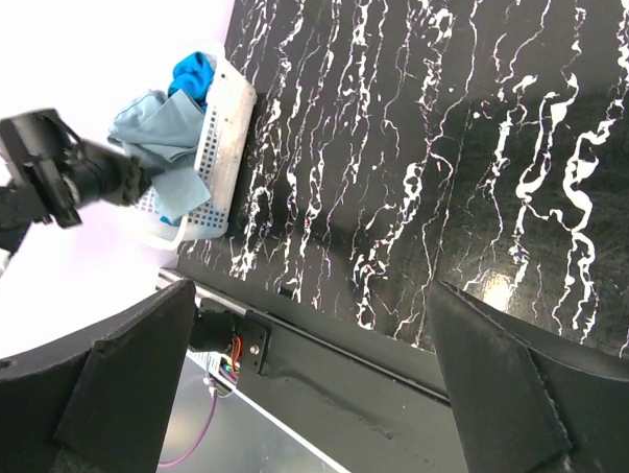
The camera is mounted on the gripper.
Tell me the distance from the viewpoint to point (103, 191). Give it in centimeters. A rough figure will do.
Approx. 52cm.
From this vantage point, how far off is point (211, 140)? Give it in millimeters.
Approx. 662mm.
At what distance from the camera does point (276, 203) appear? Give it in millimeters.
Approx. 648mm.
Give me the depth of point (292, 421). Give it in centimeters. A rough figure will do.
Approx. 54cm.
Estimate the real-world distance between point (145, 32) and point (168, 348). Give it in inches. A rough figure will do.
Approx. 34in.
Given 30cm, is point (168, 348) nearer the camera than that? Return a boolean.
True
